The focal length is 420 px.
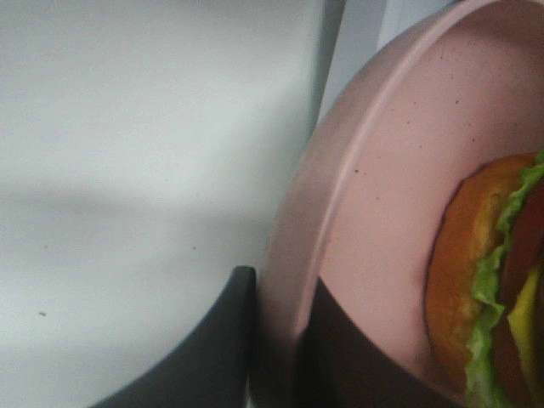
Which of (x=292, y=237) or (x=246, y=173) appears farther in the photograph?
(x=246, y=173)

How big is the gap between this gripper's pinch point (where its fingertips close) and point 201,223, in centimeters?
7.6

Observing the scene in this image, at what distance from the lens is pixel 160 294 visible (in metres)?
0.182

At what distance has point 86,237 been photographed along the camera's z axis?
16.5cm

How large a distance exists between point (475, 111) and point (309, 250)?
4.06 inches

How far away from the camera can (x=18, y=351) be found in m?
0.159

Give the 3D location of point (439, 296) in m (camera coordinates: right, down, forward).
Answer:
(0.057, 0.037, 0.147)

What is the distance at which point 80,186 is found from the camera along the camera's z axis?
0.162 m

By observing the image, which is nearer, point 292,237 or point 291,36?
point 292,237

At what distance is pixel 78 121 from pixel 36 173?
0.079 ft

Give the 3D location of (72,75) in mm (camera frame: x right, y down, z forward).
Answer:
(-73, -41, 157)

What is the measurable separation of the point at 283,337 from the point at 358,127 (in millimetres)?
43

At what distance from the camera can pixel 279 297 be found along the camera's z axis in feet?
0.280

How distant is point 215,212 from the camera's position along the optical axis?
19.0 centimetres

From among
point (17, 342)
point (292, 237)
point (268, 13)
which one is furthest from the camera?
point (268, 13)

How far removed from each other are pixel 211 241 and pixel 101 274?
0.153 feet

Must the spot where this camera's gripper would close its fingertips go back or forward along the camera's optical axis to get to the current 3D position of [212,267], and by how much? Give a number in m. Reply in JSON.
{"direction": "forward", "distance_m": 0.072}

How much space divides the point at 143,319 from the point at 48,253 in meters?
0.047

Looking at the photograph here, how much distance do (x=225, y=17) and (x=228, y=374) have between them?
0.506ft

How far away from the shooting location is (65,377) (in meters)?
0.168

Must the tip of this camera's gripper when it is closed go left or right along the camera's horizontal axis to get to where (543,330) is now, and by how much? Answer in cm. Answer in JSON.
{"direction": "right", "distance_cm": 7.8}

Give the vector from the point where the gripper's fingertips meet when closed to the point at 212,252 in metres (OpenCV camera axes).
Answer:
(-0.027, -0.003, 0.071)

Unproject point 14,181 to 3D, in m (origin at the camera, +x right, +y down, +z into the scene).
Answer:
(-0.091, -0.003, 0.152)

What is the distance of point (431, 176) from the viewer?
15.2 centimetres

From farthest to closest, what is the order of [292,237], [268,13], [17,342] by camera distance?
1. [268,13]
2. [17,342]
3. [292,237]

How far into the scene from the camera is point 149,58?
6.66 inches

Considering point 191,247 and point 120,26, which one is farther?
point 191,247
